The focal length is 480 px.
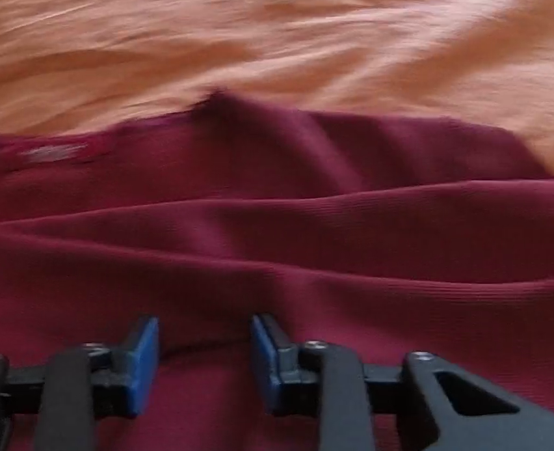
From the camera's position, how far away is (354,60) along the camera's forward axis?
26.1 centimetres

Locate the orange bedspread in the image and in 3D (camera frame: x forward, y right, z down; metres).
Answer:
[266,19], at (0.285, -0.004, -0.129)

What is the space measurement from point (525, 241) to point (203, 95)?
0.562ft

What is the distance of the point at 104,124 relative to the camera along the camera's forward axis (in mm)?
237

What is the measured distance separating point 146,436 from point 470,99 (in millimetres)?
223

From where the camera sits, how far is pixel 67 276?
0.549 ft

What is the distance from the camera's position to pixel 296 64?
26.0 cm

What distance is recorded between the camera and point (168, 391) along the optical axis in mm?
146

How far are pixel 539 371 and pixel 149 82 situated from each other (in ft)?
0.765

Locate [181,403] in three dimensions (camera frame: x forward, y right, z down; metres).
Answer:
(0.143, -0.029, 0.056)

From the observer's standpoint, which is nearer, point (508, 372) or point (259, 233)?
point (508, 372)

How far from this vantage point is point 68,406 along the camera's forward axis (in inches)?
2.70

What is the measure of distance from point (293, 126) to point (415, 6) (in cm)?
16.2

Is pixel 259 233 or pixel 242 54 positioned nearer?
pixel 259 233

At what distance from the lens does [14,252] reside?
0.571ft

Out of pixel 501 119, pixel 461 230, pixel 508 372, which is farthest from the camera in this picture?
pixel 501 119

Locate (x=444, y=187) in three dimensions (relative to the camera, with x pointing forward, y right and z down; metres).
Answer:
(0.181, 0.066, -0.015)

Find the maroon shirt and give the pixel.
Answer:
(201, 241)

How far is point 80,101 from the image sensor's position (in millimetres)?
242
